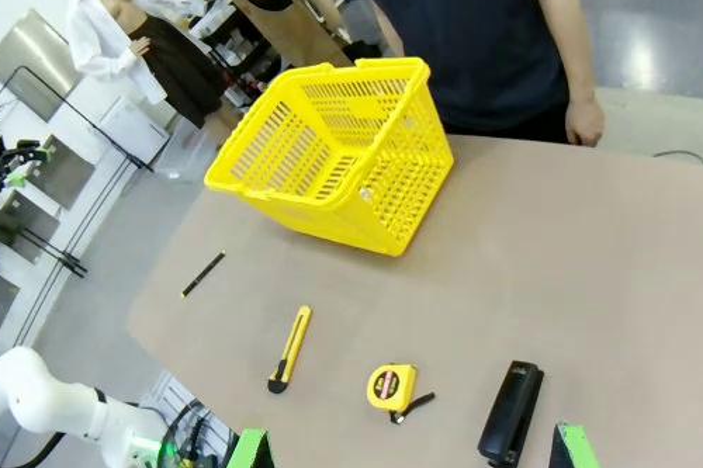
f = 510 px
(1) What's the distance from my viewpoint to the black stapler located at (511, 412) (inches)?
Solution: 20.4 in.
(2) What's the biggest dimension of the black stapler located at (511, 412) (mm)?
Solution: 117 mm.
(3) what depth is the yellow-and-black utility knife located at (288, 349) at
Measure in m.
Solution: 0.767 m.
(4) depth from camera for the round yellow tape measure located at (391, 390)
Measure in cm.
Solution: 63.3 cm.
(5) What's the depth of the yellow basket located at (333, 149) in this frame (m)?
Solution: 0.946 m.
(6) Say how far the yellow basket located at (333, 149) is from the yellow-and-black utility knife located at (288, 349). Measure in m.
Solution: 0.400 m.
